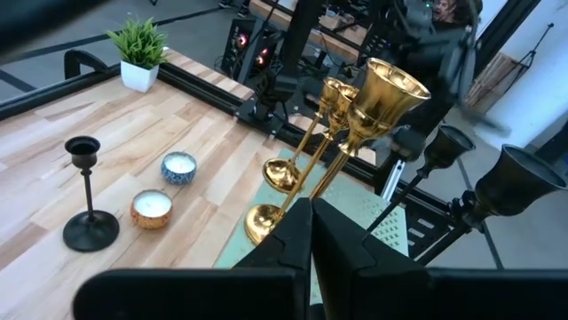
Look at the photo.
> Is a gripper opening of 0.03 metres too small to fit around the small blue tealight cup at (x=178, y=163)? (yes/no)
yes
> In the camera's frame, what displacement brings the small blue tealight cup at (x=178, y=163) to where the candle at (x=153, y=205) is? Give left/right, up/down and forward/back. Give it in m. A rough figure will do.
0.01 left, 0.07 down and 0.09 back
